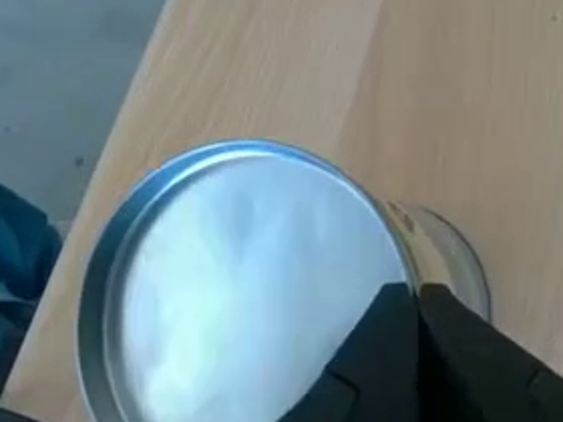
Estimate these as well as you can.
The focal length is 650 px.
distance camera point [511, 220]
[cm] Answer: Maybe 21.0cm.
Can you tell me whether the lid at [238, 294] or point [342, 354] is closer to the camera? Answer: Point [342, 354], by the look of it.
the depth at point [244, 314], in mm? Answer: Roughly 127mm from the viewpoint.
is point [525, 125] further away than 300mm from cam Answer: no
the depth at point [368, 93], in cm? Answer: Looks like 23.7cm.
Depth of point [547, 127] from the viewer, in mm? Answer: I'd estimate 215mm.
